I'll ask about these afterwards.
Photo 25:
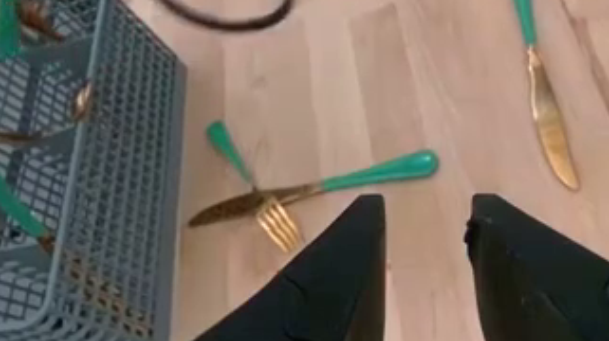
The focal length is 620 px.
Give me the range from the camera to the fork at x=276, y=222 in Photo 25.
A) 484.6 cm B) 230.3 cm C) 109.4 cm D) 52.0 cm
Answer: D
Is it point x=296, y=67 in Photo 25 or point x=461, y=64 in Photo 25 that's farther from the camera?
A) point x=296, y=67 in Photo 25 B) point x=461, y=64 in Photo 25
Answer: A
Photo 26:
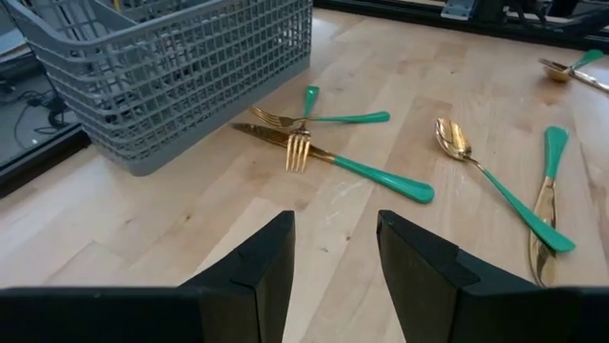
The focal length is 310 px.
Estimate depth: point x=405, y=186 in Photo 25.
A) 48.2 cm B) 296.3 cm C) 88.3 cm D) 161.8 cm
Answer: A
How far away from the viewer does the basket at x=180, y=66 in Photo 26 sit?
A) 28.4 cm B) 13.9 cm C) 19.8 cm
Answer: A
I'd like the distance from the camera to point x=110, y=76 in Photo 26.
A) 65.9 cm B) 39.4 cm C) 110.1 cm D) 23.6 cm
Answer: D
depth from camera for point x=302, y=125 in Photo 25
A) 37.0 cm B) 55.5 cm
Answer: B
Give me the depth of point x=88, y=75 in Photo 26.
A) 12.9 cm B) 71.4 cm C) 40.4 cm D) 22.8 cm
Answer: D
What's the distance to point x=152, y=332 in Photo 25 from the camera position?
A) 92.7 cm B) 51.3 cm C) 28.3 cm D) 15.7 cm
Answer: B
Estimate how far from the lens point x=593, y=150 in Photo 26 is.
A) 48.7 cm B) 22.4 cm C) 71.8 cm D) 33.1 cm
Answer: D
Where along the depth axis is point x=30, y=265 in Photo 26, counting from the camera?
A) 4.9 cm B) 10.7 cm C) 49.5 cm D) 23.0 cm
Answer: D
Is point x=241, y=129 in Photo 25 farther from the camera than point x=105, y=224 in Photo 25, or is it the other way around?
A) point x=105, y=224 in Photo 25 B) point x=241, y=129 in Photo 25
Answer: B
